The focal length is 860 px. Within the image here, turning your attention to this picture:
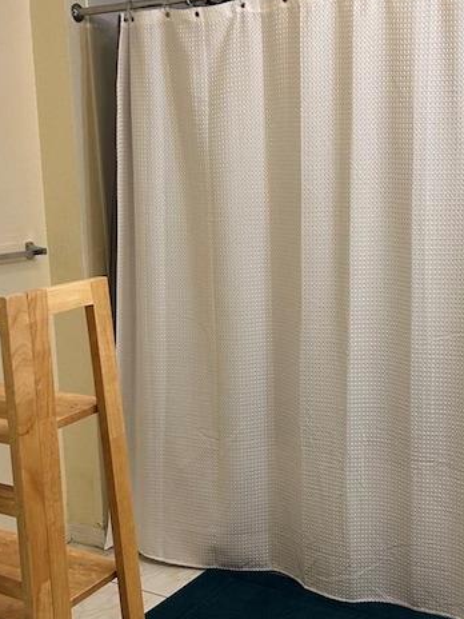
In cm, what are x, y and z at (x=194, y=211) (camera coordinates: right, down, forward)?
(-11, -30, 265)

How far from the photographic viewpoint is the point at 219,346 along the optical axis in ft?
8.62

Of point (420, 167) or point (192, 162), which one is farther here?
point (192, 162)

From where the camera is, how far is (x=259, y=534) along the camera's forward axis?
2694 millimetres

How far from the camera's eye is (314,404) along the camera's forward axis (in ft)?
8.17

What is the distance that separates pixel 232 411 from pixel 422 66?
3.76ft

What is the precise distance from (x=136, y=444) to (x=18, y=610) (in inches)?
58.1

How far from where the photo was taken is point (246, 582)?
266cm

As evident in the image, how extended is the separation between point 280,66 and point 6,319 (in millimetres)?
1471

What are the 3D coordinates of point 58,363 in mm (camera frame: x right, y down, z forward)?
(-592, 186, 2979)

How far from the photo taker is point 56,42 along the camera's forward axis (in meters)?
2.76

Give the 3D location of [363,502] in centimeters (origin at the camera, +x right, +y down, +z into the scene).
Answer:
(38, 56, 244)

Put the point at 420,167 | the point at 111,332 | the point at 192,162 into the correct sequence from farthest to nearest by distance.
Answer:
the point at 192,162, the point at 420,167, the point at 111,332

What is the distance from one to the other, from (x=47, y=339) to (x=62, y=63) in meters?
1.70

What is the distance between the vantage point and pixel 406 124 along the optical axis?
2.26 metres

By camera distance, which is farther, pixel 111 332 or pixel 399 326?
pixel 399 326

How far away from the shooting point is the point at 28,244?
9.26 feet

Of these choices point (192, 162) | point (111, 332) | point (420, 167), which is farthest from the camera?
point (192, 162)

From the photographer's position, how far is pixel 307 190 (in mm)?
2407

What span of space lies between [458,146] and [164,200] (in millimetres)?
927

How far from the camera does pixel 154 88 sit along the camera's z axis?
2.63 m

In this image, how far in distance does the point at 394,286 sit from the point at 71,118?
118cm
